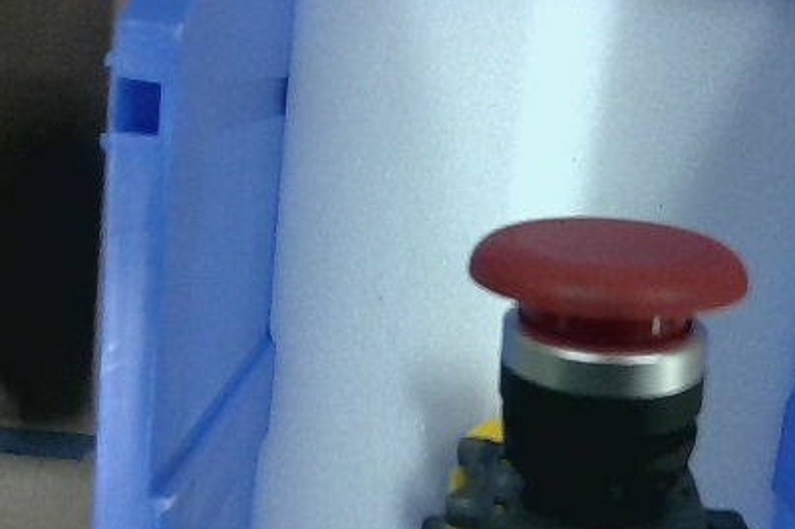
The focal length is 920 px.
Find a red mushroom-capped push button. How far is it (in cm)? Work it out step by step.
Pixel: (597, 281)
Edges: (479, 283), (746, 283)
Span in the image = 746 - 479 = 267 px
True span: about 3.9 cm
Depth = focal length * true span / span in the image = 920 * 3.9 / 267 = 13.4 cm
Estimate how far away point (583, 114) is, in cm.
29.1
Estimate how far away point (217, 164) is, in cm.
21.6
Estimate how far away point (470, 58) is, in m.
0.29
